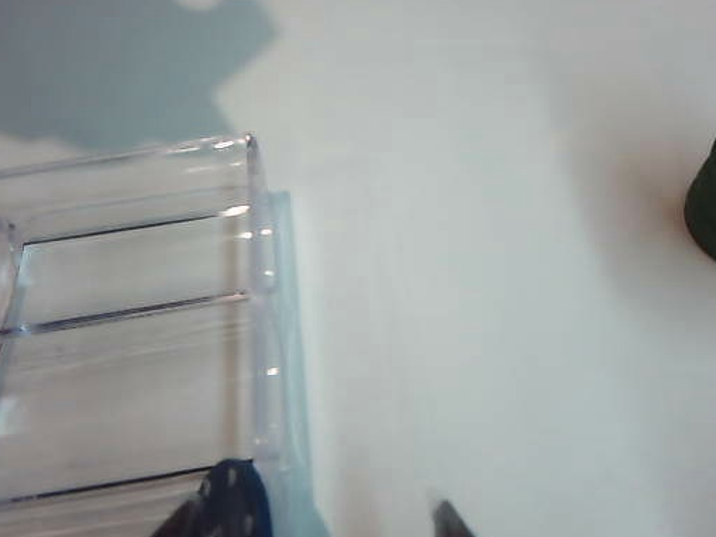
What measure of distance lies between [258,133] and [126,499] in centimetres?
11.2

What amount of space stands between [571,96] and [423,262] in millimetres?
77

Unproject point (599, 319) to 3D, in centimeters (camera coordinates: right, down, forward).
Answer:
(5.8, 1.2, 15.3)

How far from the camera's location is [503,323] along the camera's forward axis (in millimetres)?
155

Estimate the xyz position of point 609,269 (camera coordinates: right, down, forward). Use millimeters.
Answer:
(63, 0, 160)

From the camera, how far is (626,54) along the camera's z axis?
0.205 m

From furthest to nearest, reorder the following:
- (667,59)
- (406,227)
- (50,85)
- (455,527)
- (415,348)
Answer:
(50,85), (667,59), (406,227), (415,348), (455,527)

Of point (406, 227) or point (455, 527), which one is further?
point (406, 227)

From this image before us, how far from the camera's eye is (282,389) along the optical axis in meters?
0.151

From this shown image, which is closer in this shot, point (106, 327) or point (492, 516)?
point (492, 516)

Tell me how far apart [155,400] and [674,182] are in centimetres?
14.6

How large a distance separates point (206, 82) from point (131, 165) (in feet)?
0.136

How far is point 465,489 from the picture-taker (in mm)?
134

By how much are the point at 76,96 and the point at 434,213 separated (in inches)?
5.19

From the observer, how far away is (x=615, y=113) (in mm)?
190

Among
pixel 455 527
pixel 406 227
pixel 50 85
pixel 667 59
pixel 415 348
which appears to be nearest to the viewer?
pixel 455 527

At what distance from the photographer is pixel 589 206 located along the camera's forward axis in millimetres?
172

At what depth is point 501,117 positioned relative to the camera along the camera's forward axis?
0.195 m

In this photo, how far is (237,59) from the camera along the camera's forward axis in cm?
22.4

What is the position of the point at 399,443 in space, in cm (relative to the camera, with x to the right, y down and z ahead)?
(0.9, 3.8, 14.1)

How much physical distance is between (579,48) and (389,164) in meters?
0.079

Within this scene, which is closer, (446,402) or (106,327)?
(446,402)

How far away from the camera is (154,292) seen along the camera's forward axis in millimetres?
171
